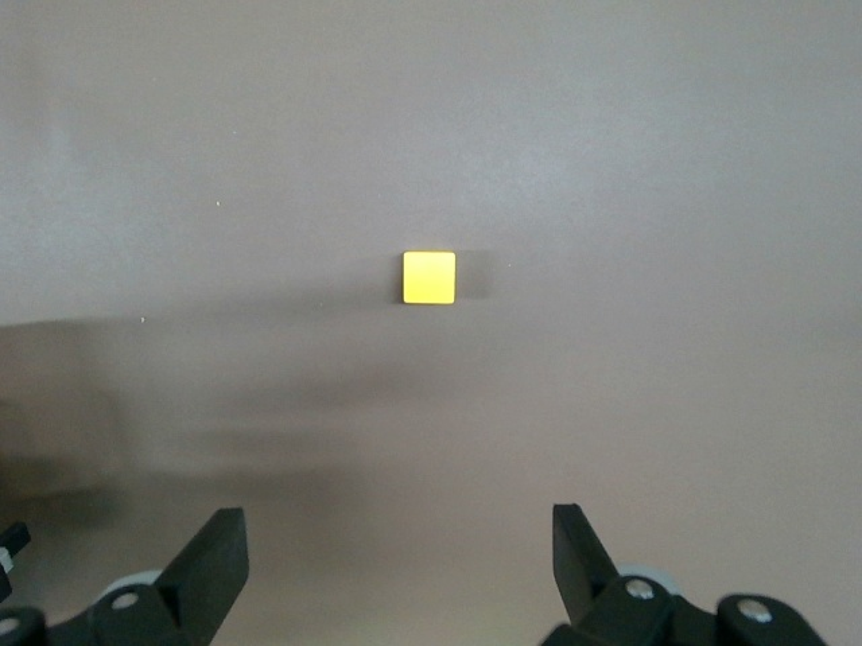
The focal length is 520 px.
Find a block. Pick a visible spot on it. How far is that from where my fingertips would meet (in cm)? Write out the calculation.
Where the fingertips would meet: at (400, 514), depth: about 16.4 cm
Block: at (428, 279), depth: about 51.6 cm
Forward = object depth - fingertip depth = 51.6 - 16.4 = 35.2 cm
Right of the fingertips: about 0.5 cm
Down from the fingertips: about -10.5 cm
Straight-line distance = sqrt(forward^2 + right^2 + down^2) = sqrt(35.2^2 + 0.5^2 + (-10.5)^2) = 36.7 cm
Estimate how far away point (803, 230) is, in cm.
54.1
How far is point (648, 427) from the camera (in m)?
0.584
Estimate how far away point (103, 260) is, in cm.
55.8
